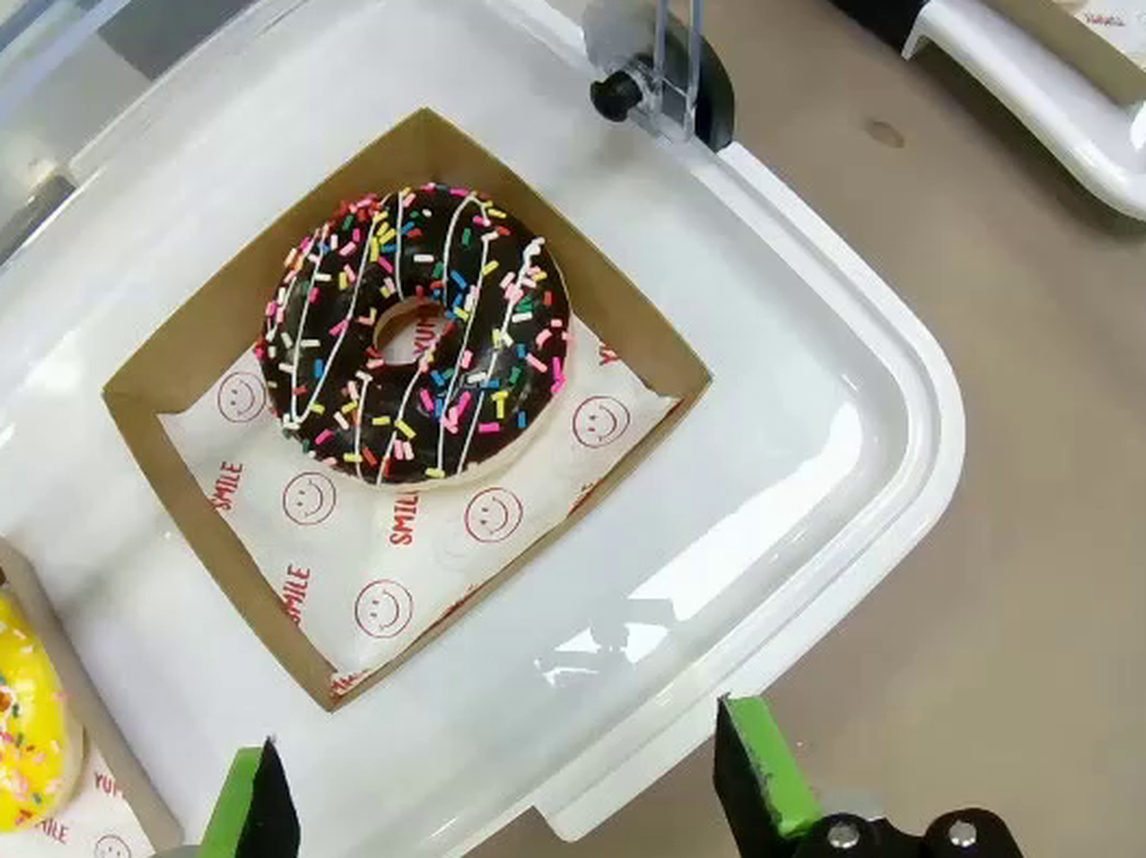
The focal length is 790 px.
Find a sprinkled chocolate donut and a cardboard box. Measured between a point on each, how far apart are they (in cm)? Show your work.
Sprinkled chocolate donut: at (373, 419), depth ≈ 21.2 cm
Cardboard box: at (214, 327), depth ≈ 24.8 cm
Gap across the image ≈ 6.7 cm
Depth gap = 24.8 − 21.2 = 3.6 cm
Distance = √(gap across the image² + depth gap²) = √(6.7² + 3.6²) = 7.6 cm
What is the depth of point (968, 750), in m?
0.211
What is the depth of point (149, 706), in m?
0.255
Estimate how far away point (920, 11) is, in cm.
22.0
